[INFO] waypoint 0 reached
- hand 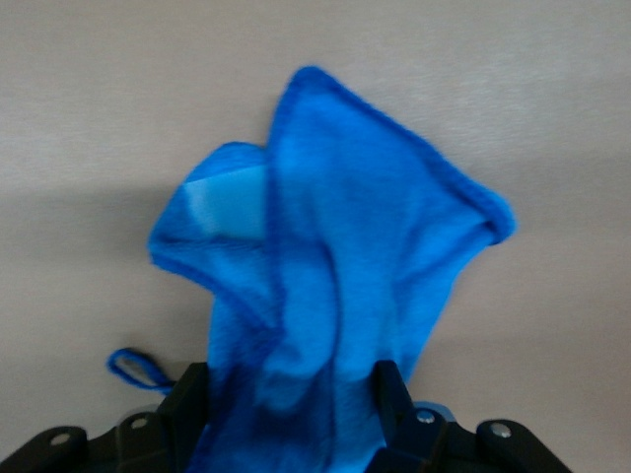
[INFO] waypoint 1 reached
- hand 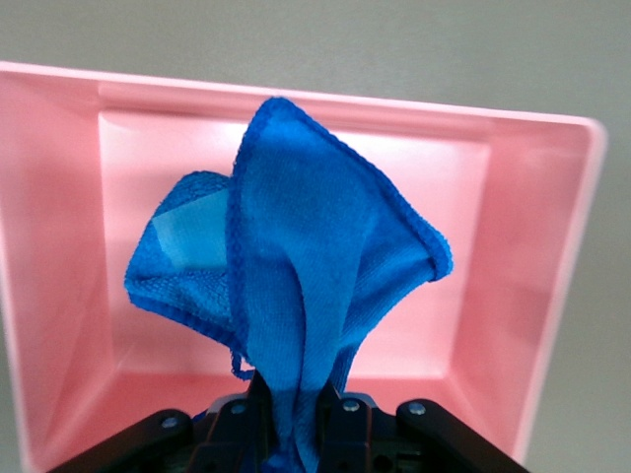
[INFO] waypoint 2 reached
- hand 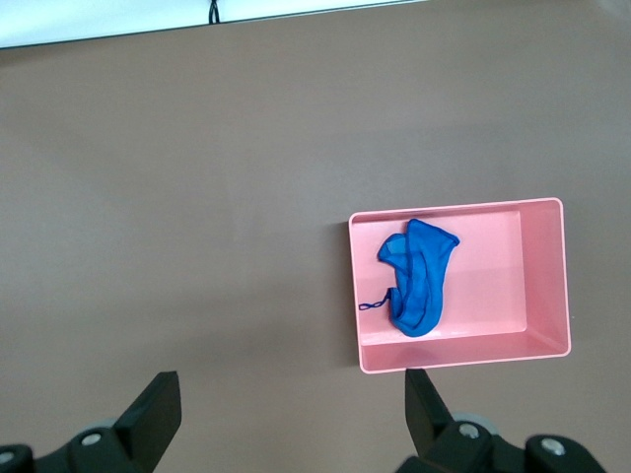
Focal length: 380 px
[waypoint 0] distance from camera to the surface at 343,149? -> 0.132 m from the camera.
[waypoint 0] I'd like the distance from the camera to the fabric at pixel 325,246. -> About 0.132 m from the camera.
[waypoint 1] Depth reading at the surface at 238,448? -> I'd say 0.091 m.
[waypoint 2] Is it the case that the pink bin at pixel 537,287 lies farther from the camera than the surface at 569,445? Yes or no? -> Yes.
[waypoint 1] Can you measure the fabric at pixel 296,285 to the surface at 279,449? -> Somewhere around 0.055 m.
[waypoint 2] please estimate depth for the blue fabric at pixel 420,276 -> 0.629 m.
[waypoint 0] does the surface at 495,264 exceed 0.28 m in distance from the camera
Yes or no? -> No.
